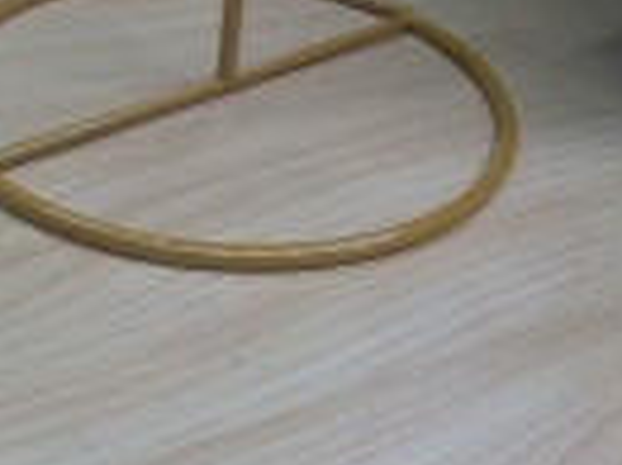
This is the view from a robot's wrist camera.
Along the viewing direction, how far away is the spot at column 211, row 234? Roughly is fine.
9 in
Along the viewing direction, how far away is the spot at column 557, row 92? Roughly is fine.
12 in
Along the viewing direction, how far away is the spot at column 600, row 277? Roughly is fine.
9 in
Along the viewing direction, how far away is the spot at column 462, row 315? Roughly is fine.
9 in
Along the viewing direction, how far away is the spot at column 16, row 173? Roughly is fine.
10 in
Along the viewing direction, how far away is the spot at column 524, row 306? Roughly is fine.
9 in
